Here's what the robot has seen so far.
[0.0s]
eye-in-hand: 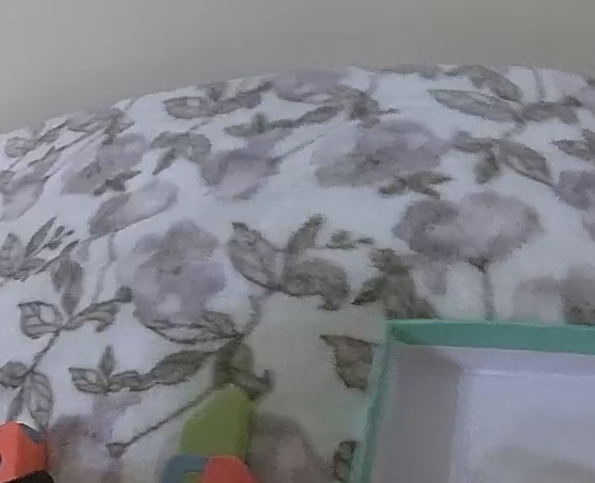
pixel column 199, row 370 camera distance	231 mm.
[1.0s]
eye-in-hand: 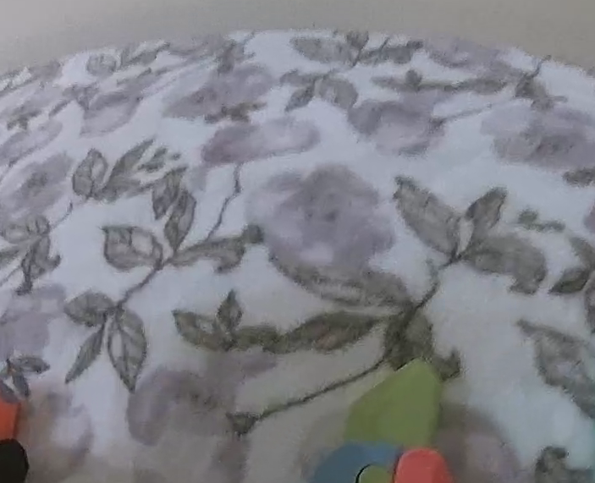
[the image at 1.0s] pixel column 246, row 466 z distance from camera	164 mm.
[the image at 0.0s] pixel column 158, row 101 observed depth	419 mm.
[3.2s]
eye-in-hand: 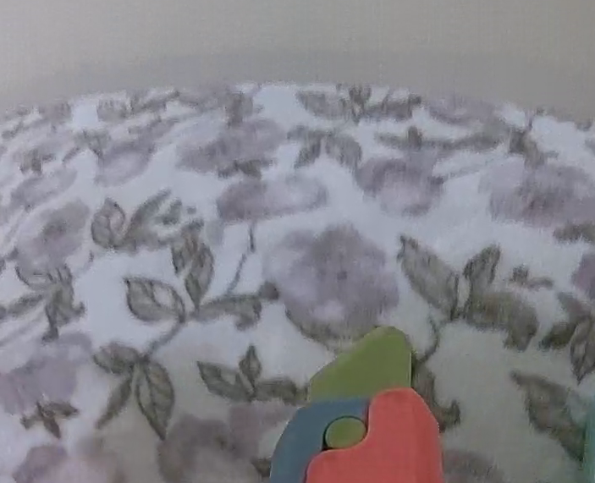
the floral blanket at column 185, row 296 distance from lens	265 mm.
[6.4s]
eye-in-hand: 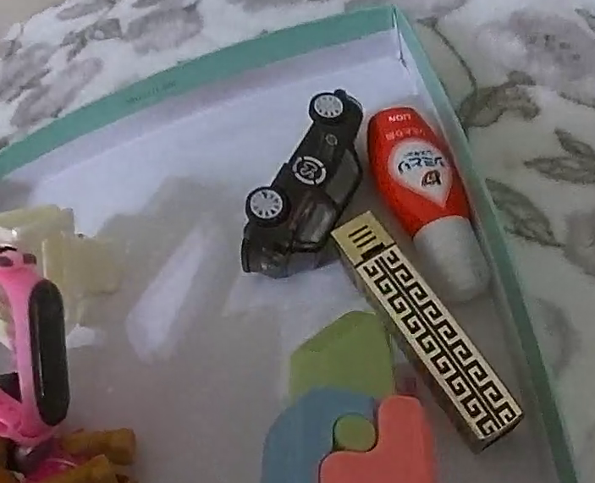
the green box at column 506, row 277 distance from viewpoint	142 mm.
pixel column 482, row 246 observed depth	157 mm.
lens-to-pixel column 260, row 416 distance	160 mm.
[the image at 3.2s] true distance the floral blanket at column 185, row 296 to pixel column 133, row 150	176 mm.
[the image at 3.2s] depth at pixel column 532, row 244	247 mm.
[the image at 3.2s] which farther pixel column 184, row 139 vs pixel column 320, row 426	Pixel column 184, row 139.
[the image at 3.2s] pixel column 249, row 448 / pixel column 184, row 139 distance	254 mm.
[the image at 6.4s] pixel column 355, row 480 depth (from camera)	101 mm.
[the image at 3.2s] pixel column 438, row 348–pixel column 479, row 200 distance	101 mm.
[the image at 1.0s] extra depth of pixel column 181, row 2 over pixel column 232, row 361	237 mm.
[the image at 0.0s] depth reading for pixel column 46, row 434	233 mm.
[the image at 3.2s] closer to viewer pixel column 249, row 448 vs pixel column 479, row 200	Pixel column 249, row 448.
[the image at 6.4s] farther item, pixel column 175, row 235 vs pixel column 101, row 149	Pixel column 101, row 149.
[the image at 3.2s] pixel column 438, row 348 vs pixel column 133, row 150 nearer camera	Pixel column 438, row 348.
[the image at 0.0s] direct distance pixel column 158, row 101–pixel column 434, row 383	333 mm.
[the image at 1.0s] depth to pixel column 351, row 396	174 mm.
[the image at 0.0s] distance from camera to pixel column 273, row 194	296 mm.
